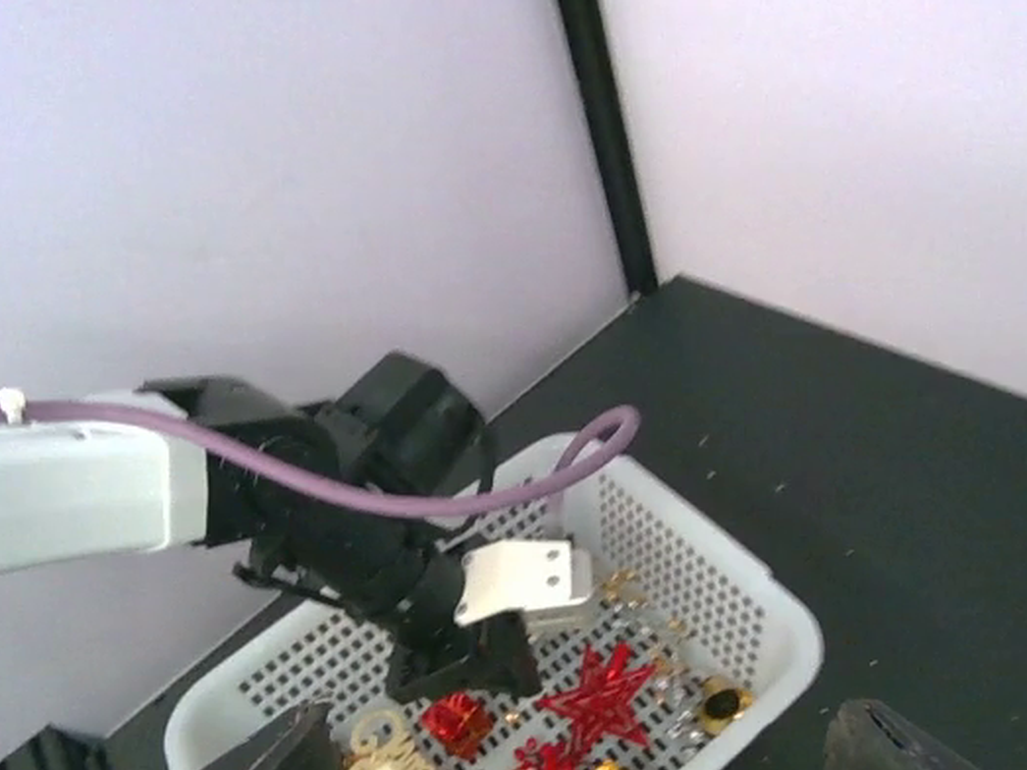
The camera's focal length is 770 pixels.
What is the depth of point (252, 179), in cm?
59.3
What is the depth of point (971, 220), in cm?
53.4
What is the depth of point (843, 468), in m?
0.63
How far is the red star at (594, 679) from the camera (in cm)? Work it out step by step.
Real size ≈ 6.4 cm
Opposite edges: (587, 646), (607, 733)
Size in the image = √((607 − 587)² + (733 − 646)²) = 89 px
Distance = focal length × real size ÷ size in the image = 770 × 6.4 ÷ 89 = 55.4 cm
